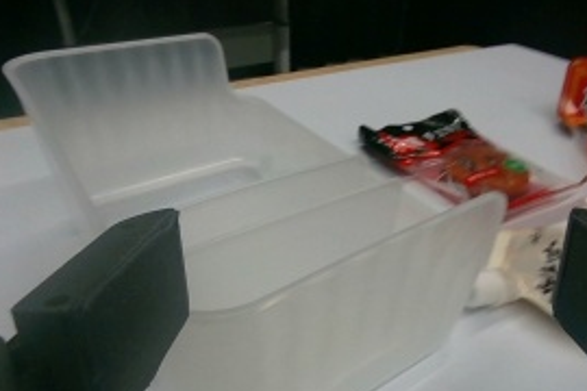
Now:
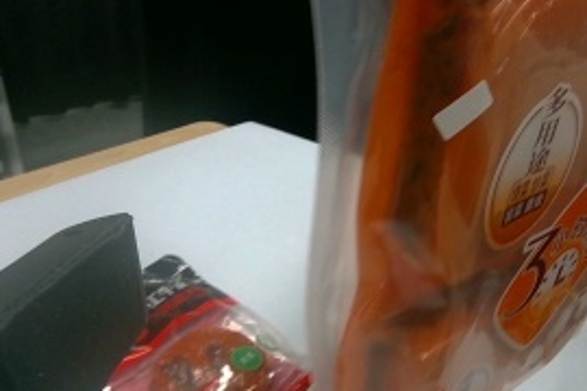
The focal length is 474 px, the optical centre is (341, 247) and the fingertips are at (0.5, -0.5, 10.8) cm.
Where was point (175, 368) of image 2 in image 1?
[461, 161]
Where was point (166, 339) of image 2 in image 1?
[450, 150]
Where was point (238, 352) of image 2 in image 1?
[507, 162]
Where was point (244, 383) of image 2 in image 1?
[513, 177]
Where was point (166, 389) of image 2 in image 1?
[456, 169]
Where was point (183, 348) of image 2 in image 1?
[466, 154]
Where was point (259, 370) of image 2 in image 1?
[524, 173]
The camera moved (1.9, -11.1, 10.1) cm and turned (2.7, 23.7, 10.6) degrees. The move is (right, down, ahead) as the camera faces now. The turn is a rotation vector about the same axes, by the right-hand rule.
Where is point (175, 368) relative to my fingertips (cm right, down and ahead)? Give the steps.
Same point in image 1: (461, 161)
Lens distortion: small
Corrected for the turn = (461, 161) rotated by (-2.7, -23.7, -10.6) degrees = (247, 183)
Disparity in y = 183 − 368 = -185 px
Pixels from centre = 183 − 247 = -64 px
Depth = (focal length × move down − pixels from centre × move ahead) ÷ disparity = (474 × (-11.1) − (-64) × 10.1) ÷ (-185) = (-5261.4 − (-646.4)) ÷ (-185) = -4615 ÷ (-185) = 24.9 cm
Right of the camera = (x − centre x) × depth ÷ focal length = (175 − 341) × 24.9 ÷ 474 = -8.7 cm
Down from the camera = (y − centre y) × depth ÷ focal length = (368 − 247) × 24.9 ÷ 474 = 6.4 cm
From the fingertips = (right, down, depth) − fingertips = (-8.7, 6.4, 24.9) − (0.5, -0.5, 10.8) = (-9.2, 6.9, 14.1) cm
Is that point where the fingertips would close? no
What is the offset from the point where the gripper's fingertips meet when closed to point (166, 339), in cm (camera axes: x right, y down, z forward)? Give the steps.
Same point in image 1: (450, 150)
Lens distortion: small
Corrected for the turn = (450, 150) rotated by (-2.7, -23.7, -10.6) degrees = (234, 173)
Disparity in y = 173 − 339 = -166 px
Pixels from centre = 173 − 247 = -74 px
Depth = (focal length × move down − pixels from centre × move ahead) ÷ disparity = (474 × (-11.1) − (-74) × 10.1) ÷ (-166) = (-5261.4 − (-747.4)) ÷ (-166) = -4514 ÷ (-166) = 27.2 cm
Right of the camera = (x − centre x) × depth ÷ focal length = (166 − 341) × 27.2 ÷ 474 = -10.0 cm
Down from the camera = (y − centre y) × depth ÷ focal length = (339 − 247) × 27.2 ÷ 474 = 5.3 cm
From the fingertips = (right, down, depth) − fingertips = (-10.0, 5.3, 27.2) − (0.5, -0.5, 10.8) = (-10.5, 5.8, 16.4) cm
Is that point where the fingertips would close? no
